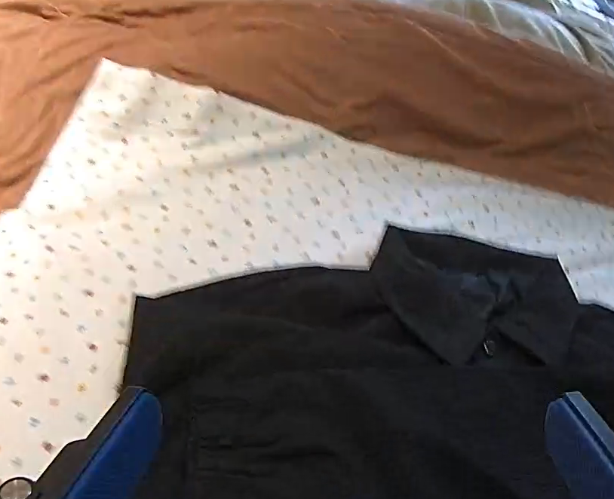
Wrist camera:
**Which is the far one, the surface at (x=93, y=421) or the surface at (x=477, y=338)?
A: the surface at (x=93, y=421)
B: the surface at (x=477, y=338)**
B

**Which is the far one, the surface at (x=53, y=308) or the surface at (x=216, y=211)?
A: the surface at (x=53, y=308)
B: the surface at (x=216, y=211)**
B

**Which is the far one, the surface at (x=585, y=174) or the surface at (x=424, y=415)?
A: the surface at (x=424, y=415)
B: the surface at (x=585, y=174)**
B

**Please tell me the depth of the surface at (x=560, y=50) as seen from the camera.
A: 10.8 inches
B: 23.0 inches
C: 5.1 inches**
B

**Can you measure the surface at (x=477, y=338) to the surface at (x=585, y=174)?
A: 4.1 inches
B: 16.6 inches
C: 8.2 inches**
B

